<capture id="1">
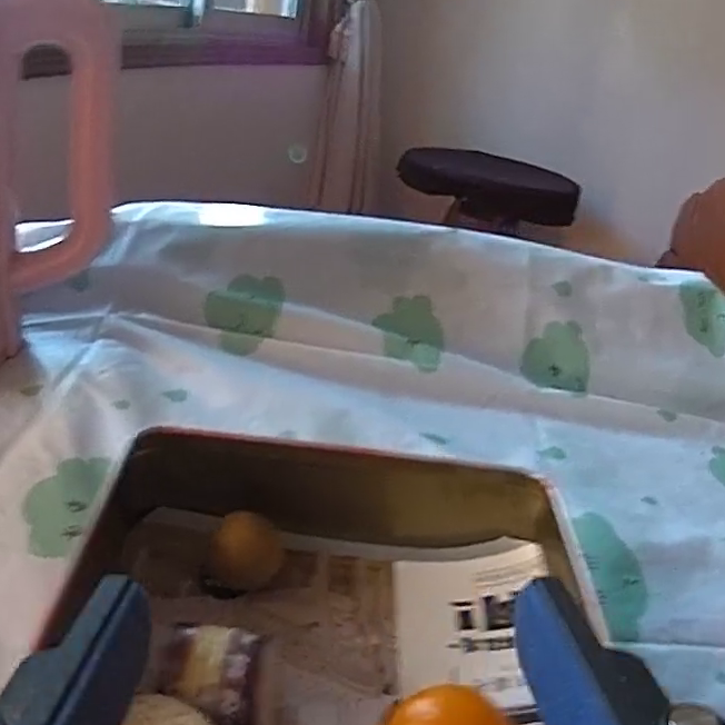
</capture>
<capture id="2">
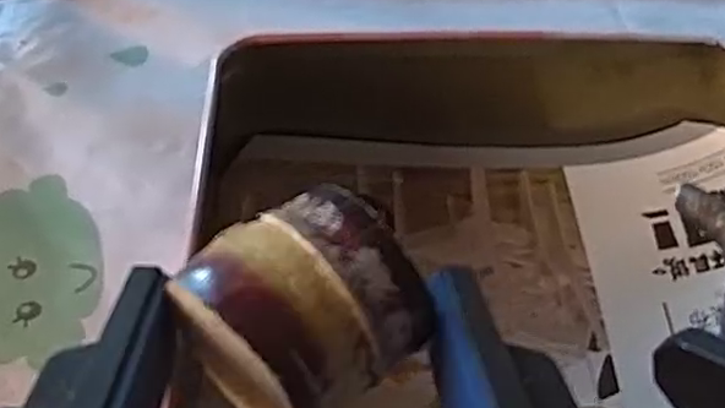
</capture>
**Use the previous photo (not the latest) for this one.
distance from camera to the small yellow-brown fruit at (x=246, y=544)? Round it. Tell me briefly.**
Looks like 22 cm.

